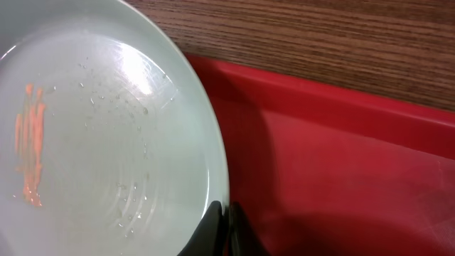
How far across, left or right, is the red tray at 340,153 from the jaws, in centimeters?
5.3 centimeters right.

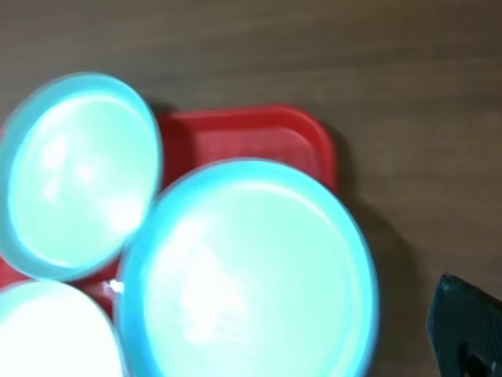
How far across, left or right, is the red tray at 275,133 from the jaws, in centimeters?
5.5 centimeters right.

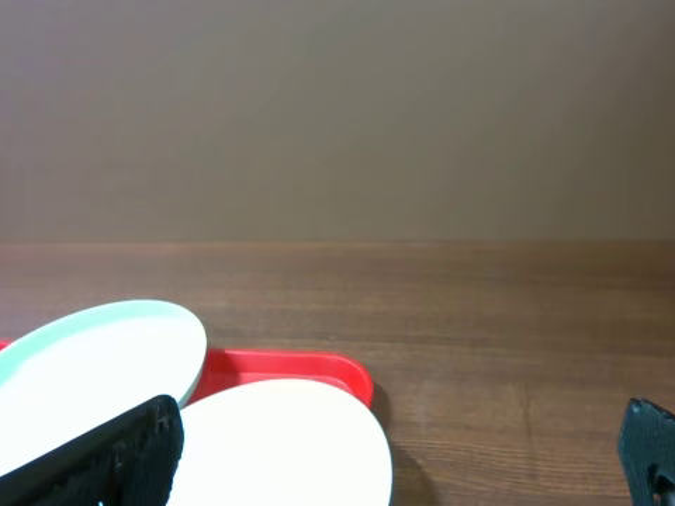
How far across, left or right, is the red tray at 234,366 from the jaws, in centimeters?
14.5 centimeters left.

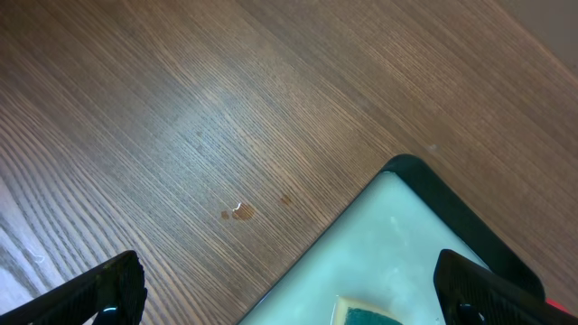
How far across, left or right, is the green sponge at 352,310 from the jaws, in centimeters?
5.3 centimeters right.

